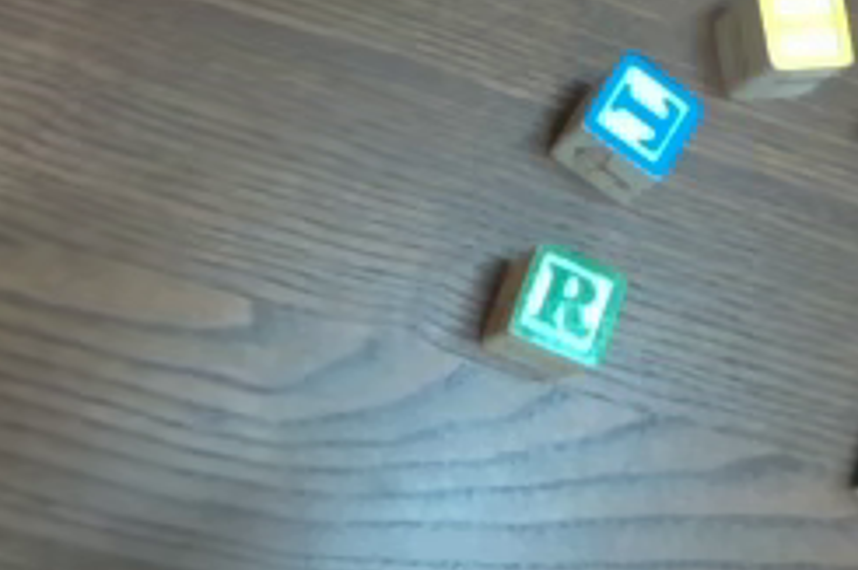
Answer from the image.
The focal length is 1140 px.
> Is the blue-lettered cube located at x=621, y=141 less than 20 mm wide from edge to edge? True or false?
false
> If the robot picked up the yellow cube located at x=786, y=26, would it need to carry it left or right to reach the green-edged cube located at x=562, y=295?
left
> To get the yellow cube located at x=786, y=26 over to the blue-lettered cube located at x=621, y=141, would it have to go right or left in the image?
left
